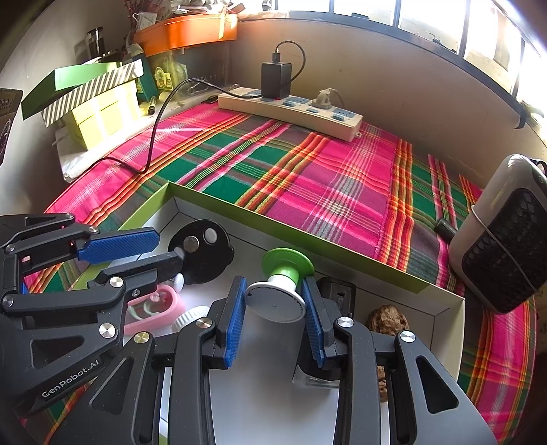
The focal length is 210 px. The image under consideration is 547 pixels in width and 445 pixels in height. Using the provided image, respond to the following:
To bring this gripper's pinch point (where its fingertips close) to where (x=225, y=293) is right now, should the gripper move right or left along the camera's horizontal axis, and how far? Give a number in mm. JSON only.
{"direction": "left", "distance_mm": 32}

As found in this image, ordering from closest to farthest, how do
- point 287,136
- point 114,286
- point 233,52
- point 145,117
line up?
point 114,286, point 287,136, point 145,117, point 233,52

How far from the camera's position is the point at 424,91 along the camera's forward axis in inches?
9.91

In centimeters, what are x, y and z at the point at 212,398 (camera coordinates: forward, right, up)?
(9.0, -3.5, -9.9)

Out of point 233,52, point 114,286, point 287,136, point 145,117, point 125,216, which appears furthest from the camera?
point 233,52

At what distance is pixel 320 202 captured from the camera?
0.625 ft

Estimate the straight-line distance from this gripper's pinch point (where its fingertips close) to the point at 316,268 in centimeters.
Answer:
3.2

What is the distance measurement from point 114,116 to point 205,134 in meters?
0.240

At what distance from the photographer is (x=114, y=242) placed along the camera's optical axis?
102 millimetres

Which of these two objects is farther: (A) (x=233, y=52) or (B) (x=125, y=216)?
(A) (x=233, y=52)

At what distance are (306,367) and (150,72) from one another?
0.649 metres

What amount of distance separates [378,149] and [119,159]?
38.3 cm

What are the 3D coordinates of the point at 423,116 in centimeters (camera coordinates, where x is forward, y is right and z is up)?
(28.5, 29.4, 22.0)

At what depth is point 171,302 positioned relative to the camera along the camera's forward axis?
11.1cm

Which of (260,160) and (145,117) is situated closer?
(260,160)

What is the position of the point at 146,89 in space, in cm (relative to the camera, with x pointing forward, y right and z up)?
(38.4, -32.7, 36.4)

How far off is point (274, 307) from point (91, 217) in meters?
0.218

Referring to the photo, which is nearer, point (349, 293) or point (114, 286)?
point (114, 286)

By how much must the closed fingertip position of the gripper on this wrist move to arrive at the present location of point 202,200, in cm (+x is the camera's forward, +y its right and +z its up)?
(1.5, -5.0, 5.7)

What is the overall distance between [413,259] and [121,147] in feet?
1.354

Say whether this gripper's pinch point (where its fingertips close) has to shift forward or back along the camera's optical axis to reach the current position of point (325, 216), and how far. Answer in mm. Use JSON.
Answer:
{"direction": "forward", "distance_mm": 50}

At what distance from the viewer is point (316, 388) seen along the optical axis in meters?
0.096

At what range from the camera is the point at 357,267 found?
0.120 m

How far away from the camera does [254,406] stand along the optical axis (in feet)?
0.293

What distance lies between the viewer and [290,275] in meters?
0.112

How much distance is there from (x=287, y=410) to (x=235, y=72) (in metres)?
0.641

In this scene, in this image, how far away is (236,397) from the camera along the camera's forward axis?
3.63 inches
